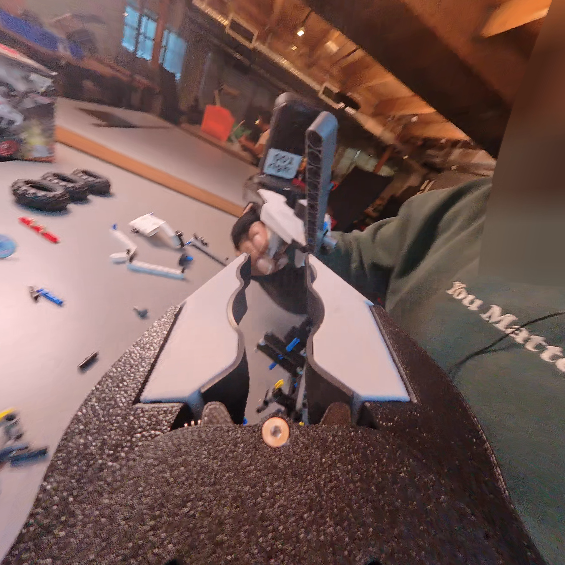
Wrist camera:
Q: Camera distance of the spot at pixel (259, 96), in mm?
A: around 4845 mm
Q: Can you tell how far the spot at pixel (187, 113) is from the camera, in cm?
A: around 354.8 cm
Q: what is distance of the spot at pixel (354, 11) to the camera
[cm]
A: around 307.0 cm
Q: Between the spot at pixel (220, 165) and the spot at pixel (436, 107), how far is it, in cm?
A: around 448.9 cm
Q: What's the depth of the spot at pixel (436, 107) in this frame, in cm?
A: around 378.5 cm
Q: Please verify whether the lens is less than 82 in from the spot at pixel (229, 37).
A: nope
